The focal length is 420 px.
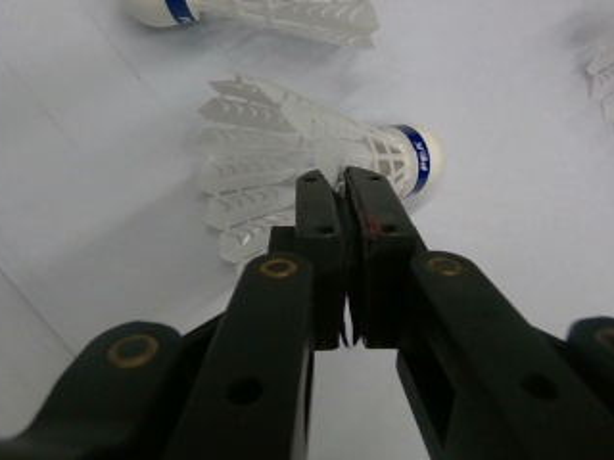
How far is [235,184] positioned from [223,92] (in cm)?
3.2

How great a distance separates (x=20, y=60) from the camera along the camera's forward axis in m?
0.134

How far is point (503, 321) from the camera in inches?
2.45

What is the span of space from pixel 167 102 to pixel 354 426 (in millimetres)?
132

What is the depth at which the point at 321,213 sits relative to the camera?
0.312 ft

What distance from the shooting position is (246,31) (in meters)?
0.151

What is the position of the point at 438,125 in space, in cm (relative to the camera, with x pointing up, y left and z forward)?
(4.2, -5.3, 16.5)

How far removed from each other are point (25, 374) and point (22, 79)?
0.093 m

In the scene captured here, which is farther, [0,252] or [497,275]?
[497,275]

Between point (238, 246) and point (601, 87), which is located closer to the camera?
point (238, 246)

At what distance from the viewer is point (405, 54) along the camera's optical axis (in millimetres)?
164

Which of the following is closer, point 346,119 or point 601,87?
point 346,119

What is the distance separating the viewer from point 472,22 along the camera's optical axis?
171mm

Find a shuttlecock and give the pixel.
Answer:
[317, 160]

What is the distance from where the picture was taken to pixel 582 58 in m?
0.182

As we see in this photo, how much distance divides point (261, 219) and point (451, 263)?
0.251ft

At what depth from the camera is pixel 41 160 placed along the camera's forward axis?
0.439 ft

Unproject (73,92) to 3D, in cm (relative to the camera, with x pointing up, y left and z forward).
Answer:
(4.5, 7.6, 13.7)
